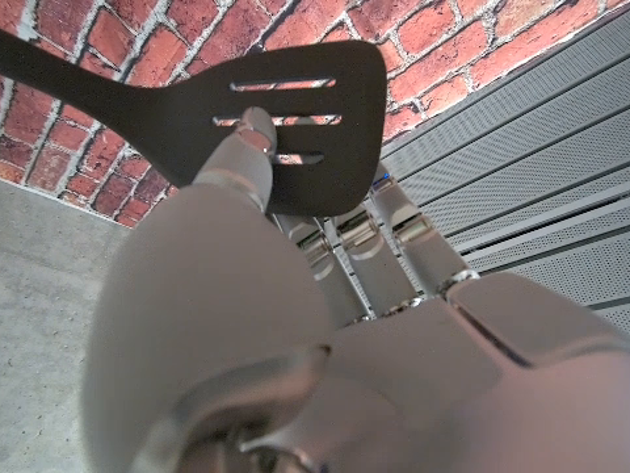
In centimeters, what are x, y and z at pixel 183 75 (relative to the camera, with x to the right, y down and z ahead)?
(-26.4, -29.5, 59.4)

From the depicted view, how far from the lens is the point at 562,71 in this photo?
137.8cm

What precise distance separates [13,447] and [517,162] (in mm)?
1935

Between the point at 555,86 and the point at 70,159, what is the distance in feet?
6.312

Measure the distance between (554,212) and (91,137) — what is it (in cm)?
164.9

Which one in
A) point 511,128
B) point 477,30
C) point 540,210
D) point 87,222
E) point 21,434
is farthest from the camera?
point 511,128

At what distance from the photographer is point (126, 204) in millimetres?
916

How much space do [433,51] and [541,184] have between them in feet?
3.584

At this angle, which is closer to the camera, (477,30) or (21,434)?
(477,30)

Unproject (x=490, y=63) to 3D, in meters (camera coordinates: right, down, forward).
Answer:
(0.335, -0.302, 0.562)

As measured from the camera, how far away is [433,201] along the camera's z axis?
1.599 m

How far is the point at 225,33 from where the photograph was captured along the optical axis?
531 millimetres

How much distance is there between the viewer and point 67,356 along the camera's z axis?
0.751 metres

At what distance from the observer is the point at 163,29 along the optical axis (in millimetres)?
527

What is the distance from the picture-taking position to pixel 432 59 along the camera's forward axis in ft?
1.836

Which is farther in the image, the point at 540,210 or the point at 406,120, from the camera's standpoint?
the point at 540,210

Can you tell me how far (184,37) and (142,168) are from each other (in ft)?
1.313

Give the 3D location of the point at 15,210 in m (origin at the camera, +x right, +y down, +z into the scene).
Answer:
(-0.795, -0.061, 0.781)

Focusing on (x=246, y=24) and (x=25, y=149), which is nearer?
(x=246, y=24)

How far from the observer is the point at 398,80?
597 millimetres

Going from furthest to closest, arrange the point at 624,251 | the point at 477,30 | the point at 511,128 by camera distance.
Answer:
the point at 511,128 → the point at 624,251 → the point at 477,30

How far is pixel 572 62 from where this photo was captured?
1358mm

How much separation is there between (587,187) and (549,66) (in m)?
0.618
